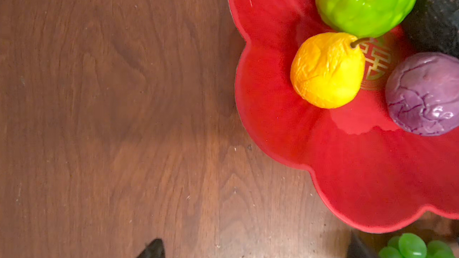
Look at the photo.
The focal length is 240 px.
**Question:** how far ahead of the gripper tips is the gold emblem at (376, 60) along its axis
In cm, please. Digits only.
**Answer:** 14.6

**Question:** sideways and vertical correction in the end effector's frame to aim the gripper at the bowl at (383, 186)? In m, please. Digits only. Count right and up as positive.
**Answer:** [0.092, -0.036]

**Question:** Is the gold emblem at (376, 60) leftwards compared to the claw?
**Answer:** Nope.

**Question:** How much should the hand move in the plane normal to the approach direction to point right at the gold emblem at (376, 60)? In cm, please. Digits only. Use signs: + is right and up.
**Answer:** [10.8, 2.8]

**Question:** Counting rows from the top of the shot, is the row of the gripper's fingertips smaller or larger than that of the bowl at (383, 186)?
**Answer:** Larger.

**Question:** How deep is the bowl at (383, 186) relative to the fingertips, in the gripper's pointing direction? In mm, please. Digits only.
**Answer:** 68

